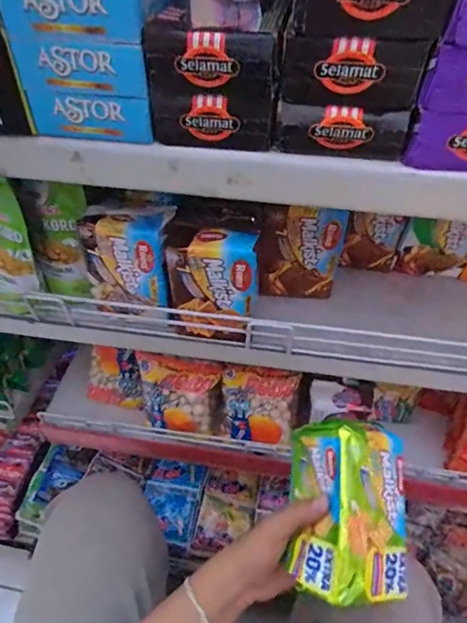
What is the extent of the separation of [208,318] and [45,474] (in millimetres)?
546

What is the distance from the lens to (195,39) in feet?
0.790

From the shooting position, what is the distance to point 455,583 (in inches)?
25.15

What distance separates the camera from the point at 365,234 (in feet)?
1.566

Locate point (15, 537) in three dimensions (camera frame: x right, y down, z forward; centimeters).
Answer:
(-39.2, 40.4, 75.9)

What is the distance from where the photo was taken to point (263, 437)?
0.582 meters

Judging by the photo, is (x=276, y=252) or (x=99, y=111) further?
(x=276, y=252)

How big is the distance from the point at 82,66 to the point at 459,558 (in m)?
0.809

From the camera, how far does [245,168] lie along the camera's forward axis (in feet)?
0.925

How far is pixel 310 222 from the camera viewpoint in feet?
1.339

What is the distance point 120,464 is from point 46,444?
143mm

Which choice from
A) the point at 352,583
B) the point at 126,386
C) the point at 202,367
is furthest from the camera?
the point at 126,386

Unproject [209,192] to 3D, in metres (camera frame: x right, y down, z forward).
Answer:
(-0.017, -0.085, 0.302)

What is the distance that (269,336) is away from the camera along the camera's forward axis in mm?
415

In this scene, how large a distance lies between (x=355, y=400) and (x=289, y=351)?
0.511ft

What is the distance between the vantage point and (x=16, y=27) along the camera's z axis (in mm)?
243

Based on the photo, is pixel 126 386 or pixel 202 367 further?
pixel 126 386

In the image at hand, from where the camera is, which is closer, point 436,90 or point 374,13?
point 374,13

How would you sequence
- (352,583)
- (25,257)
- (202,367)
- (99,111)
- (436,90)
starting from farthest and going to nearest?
(202,367) → (25,257) → (352,583) → (99,111) → (436,90)

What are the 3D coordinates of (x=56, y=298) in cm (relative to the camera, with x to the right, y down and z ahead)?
(-17.7, -1.4, 42.0)

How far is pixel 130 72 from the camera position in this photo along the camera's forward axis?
0.258 metres

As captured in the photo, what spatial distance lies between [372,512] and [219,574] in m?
0.145

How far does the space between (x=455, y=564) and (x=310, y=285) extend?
1.745 ft
